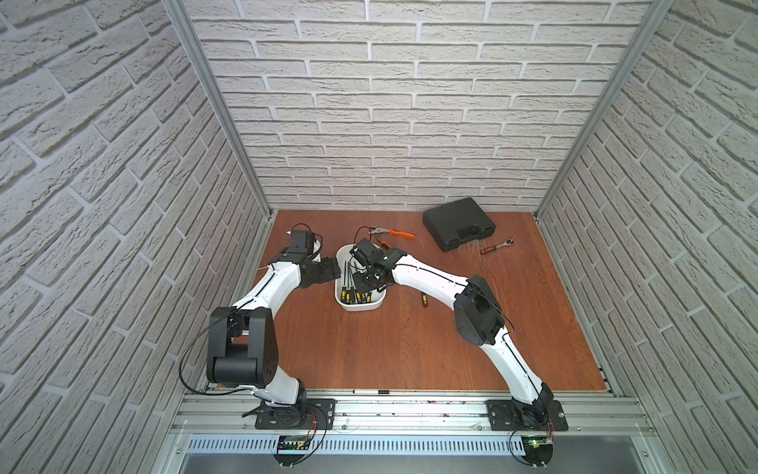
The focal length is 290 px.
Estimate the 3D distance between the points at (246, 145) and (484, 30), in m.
0.83
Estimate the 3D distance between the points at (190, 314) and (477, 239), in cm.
98.6
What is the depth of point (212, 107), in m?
0.88
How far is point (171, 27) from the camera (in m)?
0.72
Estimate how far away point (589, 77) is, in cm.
84.9
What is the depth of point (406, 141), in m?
1.02
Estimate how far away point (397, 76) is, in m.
0.84
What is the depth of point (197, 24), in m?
0.75
